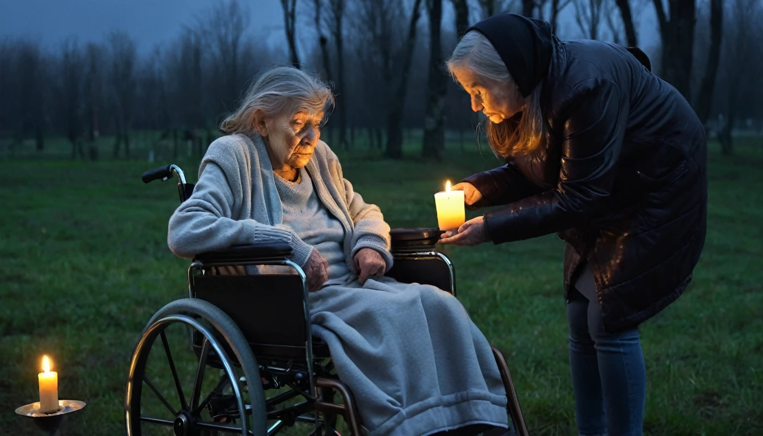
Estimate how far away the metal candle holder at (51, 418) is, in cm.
257.6
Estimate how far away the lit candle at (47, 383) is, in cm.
259.4
